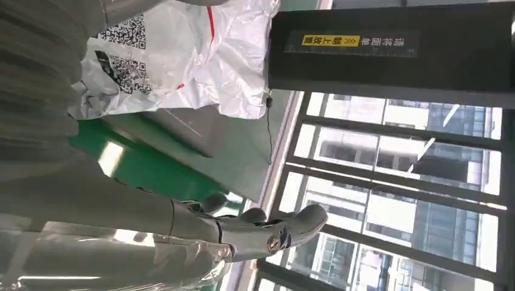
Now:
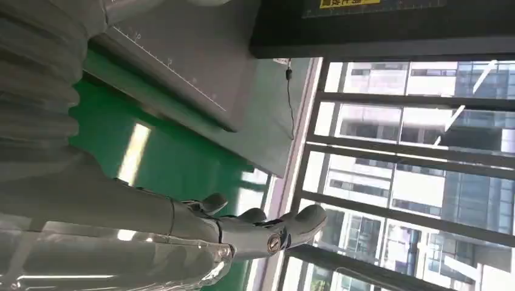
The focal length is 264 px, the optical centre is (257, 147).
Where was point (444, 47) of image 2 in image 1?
[415, 94]
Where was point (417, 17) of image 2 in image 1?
[391, 64]
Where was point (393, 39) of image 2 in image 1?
[369, 82]
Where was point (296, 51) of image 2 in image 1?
[277, 83]
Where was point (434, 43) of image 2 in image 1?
[406, 90]
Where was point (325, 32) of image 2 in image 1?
[305, 68]
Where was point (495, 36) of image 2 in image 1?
[459, 90]
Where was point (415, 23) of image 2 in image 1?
[389, 70]
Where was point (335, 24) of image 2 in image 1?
[316, 62]
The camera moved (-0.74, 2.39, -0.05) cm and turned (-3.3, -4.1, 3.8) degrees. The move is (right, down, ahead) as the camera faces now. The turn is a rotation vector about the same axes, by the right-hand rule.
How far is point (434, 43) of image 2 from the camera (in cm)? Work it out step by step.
Same point in image 1: (406, 90)
Lens distortion: small
Without the rotation = (406, 90) rotated by (3.3, 4.1, -3.8) degrees = (430, 60)
Disparity in y = 60 - 43 = 17 px
Pixels from centre = 60 - 147 = -87 px
Depth = (focal length · move down - pixels from centre · move ahead) / disparity = (264 · 2.39 - (-87) · (-0.05)) / 17 = (630.96 - 4.35) / 17 = 626.61 / 17 = 36.9 cm
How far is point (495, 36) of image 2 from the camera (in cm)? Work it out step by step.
Same point in image 1: (459, 90)
Lens distortion: small
Without the rotation = (459, 90) rotated by (3.3, 4.1, -3.8) degrees = (489, 55)
Disparity in y = 55 - 36 = 19 px
Pixels from centre = 55 - 147 = -92 px
Depth = (focal length · move down - pixels from centre · move ahead) / disparity = (264 · 2.39 - (-92) · (-0.05)) / 19 = (630.96 - 4.6) / 19 = 626.36 / 19 = 33.0 cm
